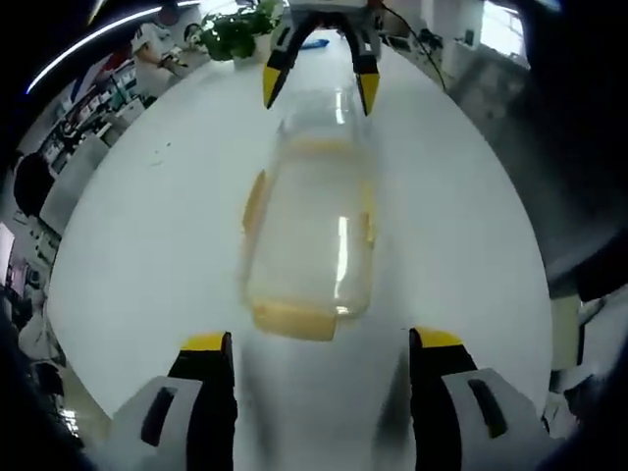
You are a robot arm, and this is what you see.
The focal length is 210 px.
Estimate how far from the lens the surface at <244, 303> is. roughly 6.2 in
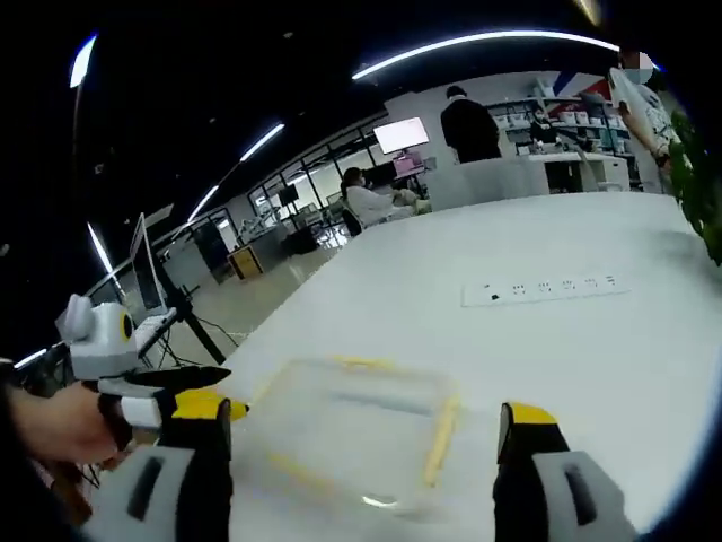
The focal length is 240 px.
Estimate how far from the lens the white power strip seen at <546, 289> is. roughly 10.7 in
